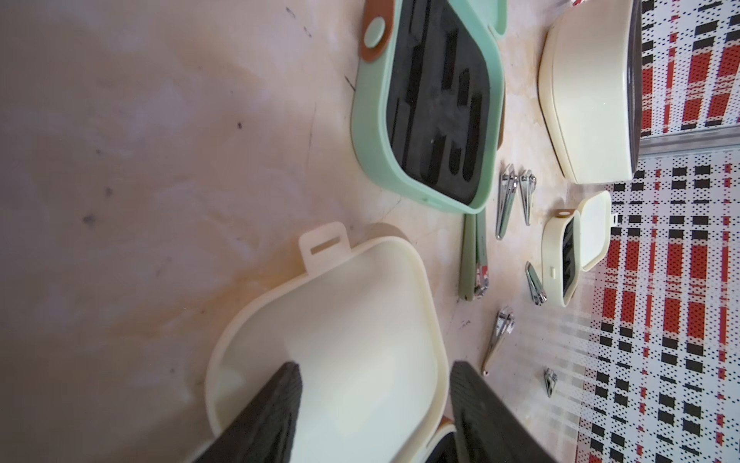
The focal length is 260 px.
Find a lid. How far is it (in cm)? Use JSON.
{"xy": [594, 208], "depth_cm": 39.9}
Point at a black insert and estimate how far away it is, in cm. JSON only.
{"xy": [440, 89], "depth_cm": 14.4}
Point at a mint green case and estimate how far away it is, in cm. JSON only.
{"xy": [376, 147], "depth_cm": 10.7}
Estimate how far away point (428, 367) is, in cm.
15.5
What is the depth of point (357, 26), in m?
0.115
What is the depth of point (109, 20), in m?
0.064
